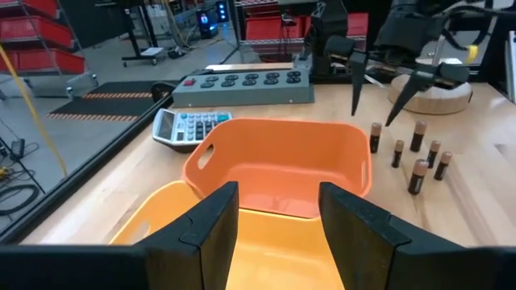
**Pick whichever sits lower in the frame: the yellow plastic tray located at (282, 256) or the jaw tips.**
The yellow plastic tray located at (282, 256).

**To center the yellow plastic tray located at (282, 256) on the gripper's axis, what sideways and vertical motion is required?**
Right: 1.4 centimeters; down: 15.2 centimeters.

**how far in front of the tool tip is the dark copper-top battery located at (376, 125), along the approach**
About 28.7 centimeters.

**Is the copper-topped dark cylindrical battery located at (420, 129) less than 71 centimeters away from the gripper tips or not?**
Yes.

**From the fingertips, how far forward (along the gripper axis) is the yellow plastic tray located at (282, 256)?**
About 12.9 centimeters.

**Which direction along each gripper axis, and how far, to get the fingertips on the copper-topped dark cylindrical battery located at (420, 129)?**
Right: 23.3 centimeters; down: 5.2 centimeters; forward: 28.5 centimeters.

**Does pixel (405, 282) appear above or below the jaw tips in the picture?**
Below.

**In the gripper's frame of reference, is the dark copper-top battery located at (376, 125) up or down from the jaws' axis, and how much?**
Down: 4.7 centimeters.

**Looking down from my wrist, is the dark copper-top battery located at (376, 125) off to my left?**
No.

